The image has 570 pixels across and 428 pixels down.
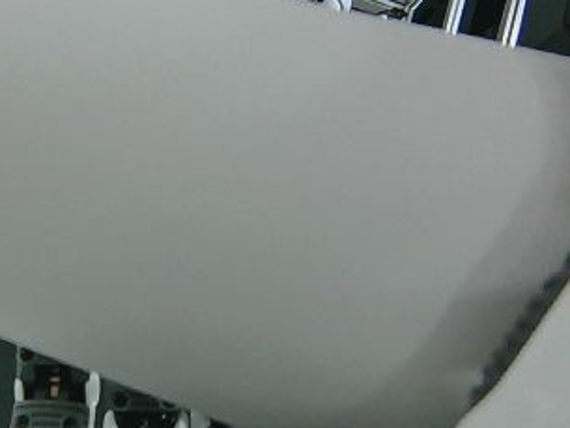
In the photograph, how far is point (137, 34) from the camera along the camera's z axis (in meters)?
0.12

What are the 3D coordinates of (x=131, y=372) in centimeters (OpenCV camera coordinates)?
(-2.3, 2.4, 12.7)

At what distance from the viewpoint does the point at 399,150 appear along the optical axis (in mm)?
110

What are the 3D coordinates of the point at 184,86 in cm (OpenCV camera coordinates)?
(-1.3, -1.7, 11.4)

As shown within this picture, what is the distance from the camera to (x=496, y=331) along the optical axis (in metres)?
0.11

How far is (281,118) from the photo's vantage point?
0.11 m

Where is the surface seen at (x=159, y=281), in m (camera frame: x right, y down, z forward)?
(-0.017, 0.009, 0.114)

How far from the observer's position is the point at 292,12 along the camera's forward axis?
4.71 inches

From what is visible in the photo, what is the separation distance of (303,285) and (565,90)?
0.04m

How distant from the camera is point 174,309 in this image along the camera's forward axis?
0.12 metres

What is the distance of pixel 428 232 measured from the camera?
0.353 ft

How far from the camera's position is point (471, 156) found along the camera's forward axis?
0.11 meters

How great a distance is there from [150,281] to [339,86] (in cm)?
3.5

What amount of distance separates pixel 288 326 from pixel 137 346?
0.078 feet

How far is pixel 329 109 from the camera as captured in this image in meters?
0.11

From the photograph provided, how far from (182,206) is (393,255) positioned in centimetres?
2.7

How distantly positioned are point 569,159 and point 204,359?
0.172 ft

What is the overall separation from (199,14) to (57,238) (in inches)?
1.41
